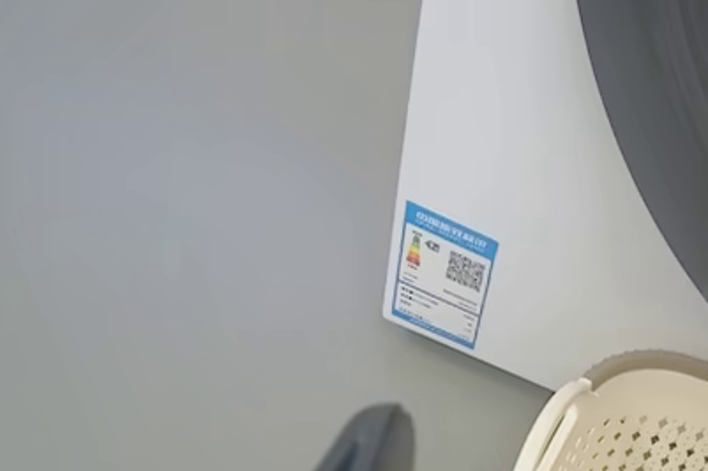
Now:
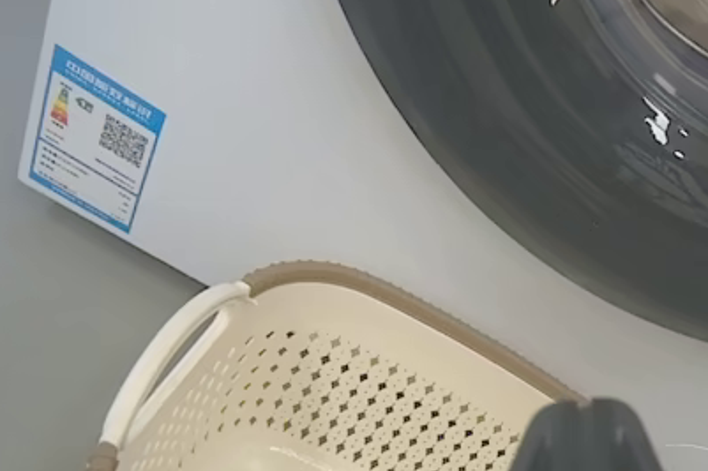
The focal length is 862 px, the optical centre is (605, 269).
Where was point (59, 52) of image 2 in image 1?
[410, 206]
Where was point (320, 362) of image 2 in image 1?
[650, 442]
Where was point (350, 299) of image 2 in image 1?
[672, 380]
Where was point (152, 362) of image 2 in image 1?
[530, 456]
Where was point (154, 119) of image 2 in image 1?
[489, 247]
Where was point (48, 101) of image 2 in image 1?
[404, 249]
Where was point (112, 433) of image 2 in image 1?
out of view
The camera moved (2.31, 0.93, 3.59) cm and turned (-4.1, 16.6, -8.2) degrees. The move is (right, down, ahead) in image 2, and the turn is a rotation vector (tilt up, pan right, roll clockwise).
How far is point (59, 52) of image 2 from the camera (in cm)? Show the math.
Match in image 1: (410, 206)
Lens distortion: too large to triangulate
Estimated depth ≈ 45.3 cm
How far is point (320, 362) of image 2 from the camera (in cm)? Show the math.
Match in image 1: (650, 442)
Lens distortion: small
Without the rotation = (650, 442) rotated by (4.1, -16.6, 8.2) degrees = (376, 369)
Disparity in x = 376 - 320 = 56 px
Pixels from centre = 376 - 605 = -229 px
Depth = (focal length * move right - pixels from centre * move ahead) / disparity = (862 * 2.31 - (-229) * 3.59) / 56 = (1991.22 - (-822.11)) / 56 = 2813.33 / 56 = 50.2 cm
